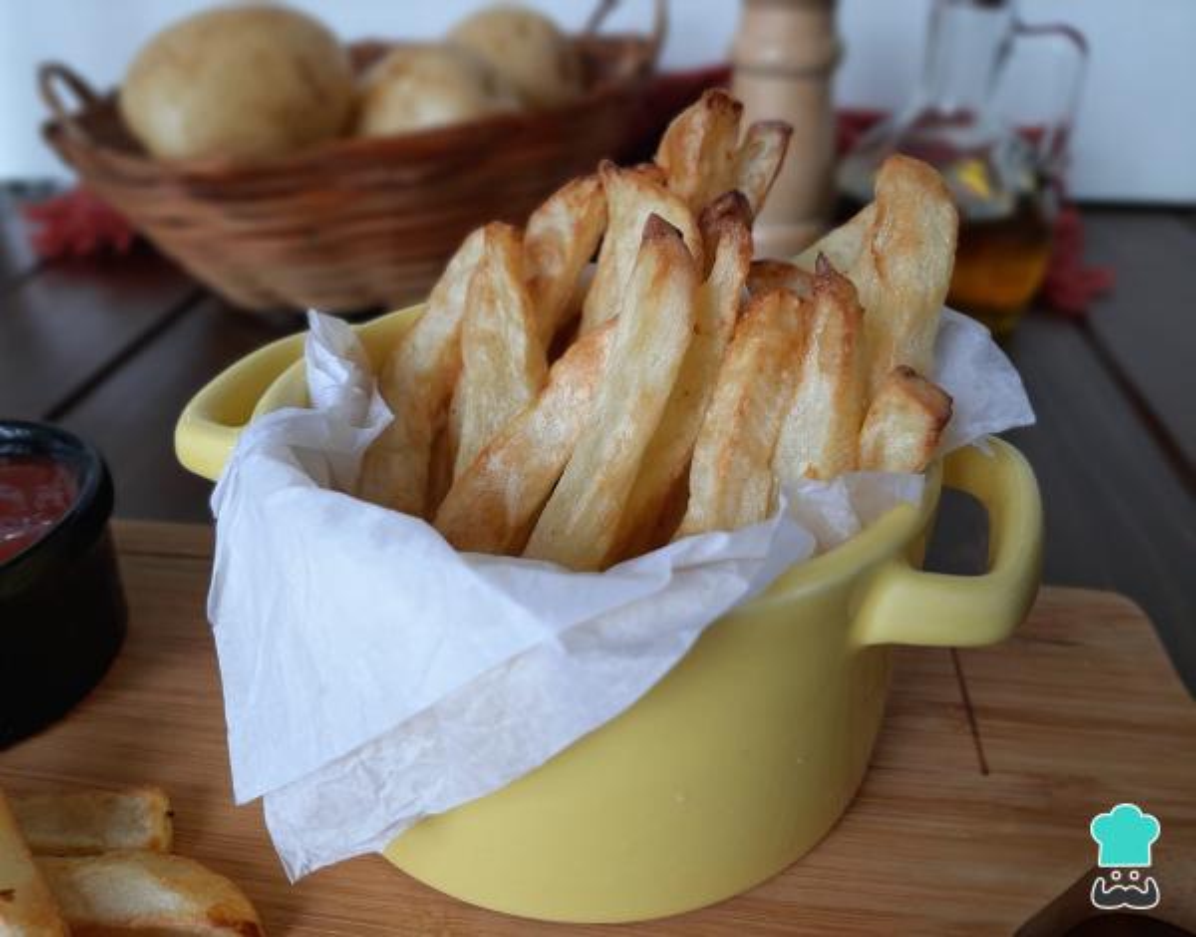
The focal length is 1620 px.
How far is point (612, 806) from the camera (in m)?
0.234
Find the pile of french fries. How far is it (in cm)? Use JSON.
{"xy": [664, 353], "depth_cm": 23.8}
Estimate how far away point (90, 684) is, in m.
0.301
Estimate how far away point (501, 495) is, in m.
0.251
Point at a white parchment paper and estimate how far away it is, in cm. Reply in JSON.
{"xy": [453, 628], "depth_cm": 21.5}
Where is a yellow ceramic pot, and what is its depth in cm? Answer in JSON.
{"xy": [714, 710], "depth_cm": 22.8}
